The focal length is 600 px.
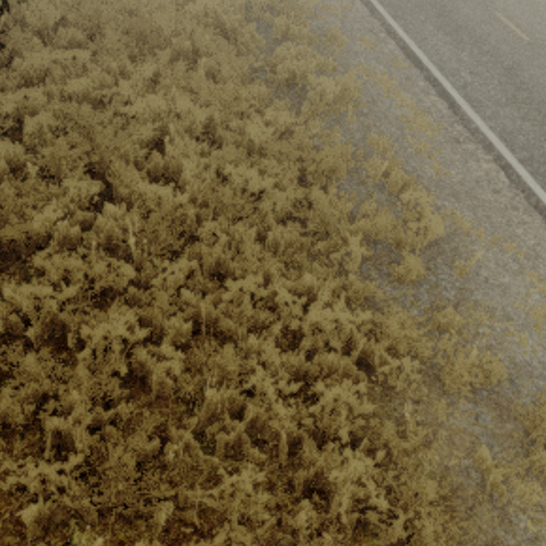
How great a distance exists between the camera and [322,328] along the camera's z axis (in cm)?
611

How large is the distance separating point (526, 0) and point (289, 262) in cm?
1363

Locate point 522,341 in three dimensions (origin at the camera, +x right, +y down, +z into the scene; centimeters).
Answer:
(287, 74, 694)

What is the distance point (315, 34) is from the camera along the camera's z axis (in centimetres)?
1079

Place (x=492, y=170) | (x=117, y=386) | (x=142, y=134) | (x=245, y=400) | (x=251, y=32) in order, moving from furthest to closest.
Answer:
(x=251, y=32)
(x=492, y=170)
(x=142, y=134)
(x=245, y=400)
(x=117, y=386)

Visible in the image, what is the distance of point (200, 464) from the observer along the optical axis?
17.9 feet

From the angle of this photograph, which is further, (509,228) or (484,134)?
(484,134)

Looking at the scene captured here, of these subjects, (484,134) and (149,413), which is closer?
(149,413)

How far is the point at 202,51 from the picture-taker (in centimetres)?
979

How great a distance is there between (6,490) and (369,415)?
3.08 m

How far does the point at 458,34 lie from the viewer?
1264cm

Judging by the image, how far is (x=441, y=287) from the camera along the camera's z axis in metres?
7.27

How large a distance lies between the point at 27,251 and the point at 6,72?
3.17 metres

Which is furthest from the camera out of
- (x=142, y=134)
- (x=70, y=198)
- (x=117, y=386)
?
(x=142, y=134)

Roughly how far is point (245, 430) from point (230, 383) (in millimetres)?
415

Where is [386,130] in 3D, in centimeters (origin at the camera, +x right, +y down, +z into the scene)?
(187, -235, 948)

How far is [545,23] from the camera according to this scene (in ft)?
48.1

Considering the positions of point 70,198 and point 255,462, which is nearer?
point 255,462

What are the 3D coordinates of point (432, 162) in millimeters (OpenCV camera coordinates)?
(2508, -1751, 9122)

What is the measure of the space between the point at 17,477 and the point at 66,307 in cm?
148

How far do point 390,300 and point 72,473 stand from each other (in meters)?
3.65

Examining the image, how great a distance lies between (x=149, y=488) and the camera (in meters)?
5.29

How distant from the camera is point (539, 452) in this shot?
5.84 m
